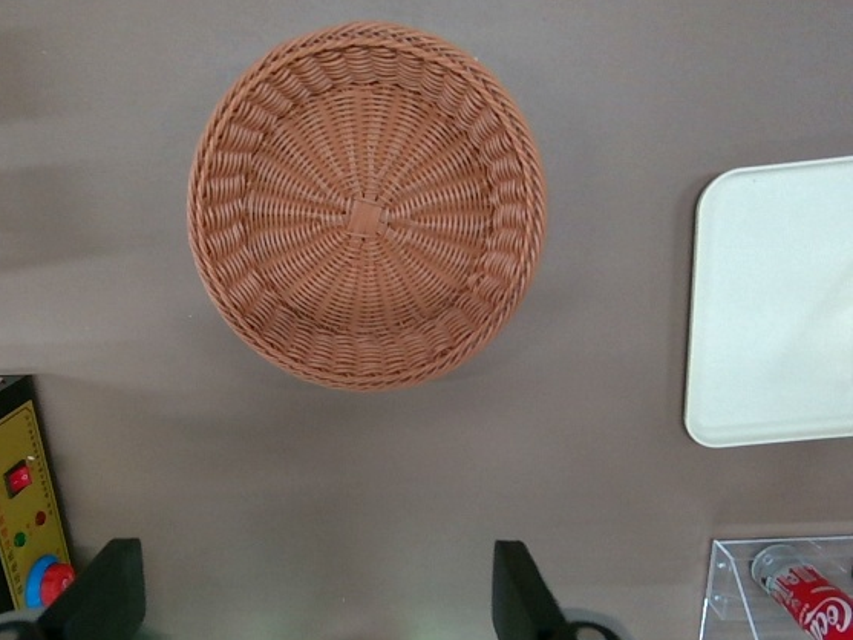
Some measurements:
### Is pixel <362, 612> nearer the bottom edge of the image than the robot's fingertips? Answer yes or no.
Yes

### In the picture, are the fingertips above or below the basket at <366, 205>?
Below

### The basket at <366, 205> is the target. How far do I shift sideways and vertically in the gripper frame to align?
1.4 cm right; 12.5 cm up

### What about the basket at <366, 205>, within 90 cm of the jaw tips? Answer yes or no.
Yes

